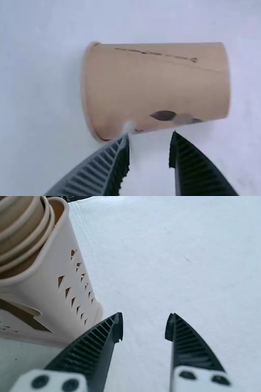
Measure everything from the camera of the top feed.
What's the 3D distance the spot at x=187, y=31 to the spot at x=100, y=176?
Approximately 0.114 metres
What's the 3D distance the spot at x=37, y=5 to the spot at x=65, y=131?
Approximately 0.107 metres
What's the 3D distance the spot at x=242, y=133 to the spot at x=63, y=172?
Approximately 0.151 metres
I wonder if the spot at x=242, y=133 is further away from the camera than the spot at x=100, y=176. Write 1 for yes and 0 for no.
1
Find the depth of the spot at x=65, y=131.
Approximately 0.200 metres
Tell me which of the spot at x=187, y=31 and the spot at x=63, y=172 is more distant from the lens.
The spot at x=63, y=172
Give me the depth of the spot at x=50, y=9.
Approximately 0.191 metres
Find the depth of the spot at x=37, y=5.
Approximately 0.193 metres
